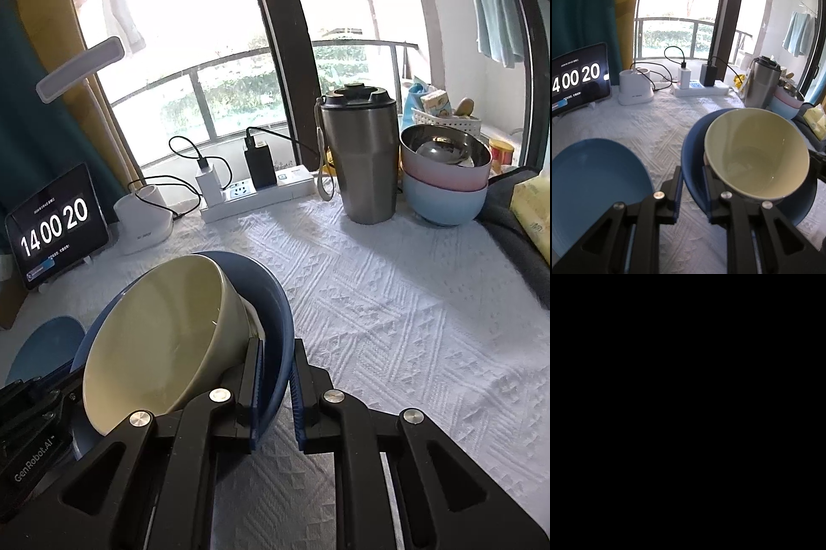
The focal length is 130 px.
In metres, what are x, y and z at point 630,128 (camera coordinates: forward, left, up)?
(0.259, 0.121, 0.018)

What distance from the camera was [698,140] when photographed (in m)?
0.142

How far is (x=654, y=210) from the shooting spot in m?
0.066

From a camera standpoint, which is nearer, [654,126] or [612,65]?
[654,126]

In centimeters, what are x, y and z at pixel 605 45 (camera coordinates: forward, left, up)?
(26.0, 24.4, 26.2)

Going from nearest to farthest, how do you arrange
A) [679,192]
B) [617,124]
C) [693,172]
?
[679,192] → [693,172] → [617,124]

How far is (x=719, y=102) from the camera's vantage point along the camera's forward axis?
14.96 inches

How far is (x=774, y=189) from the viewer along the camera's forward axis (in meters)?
0.122

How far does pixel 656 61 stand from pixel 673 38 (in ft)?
1.341

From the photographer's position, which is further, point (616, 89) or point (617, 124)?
point (616, 89)

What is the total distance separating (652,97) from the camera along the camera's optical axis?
1.133ft

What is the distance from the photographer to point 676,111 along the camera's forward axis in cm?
32.1

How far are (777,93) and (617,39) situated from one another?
491mm

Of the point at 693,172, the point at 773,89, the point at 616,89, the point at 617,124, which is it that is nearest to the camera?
the point at 693,172

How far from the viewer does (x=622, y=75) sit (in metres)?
0.301

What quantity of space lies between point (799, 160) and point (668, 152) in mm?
198

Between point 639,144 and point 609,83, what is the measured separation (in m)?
0.222

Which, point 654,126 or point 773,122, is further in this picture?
point 654,126

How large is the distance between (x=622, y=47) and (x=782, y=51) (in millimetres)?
2675

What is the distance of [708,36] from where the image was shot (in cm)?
155.4

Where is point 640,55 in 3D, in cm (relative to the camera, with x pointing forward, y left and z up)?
(150.3, 67.0, 112.1)

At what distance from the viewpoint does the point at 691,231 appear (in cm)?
14.0

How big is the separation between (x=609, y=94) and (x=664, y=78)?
18.2 centimetres
